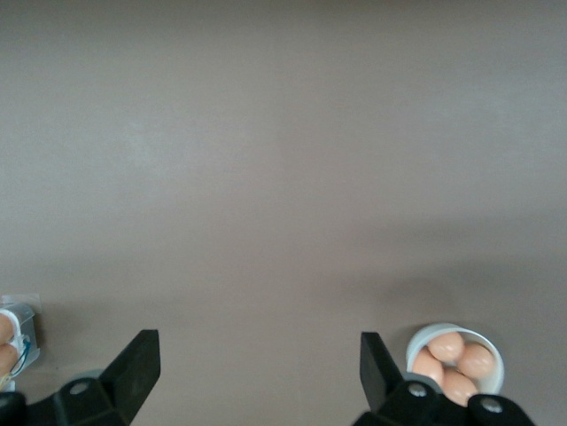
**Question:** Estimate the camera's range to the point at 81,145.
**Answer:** Approx. 47.6 cm

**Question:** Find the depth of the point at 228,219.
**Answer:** Approx. 47.6 cm

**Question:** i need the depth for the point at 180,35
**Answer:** Approx. 45.2 cm

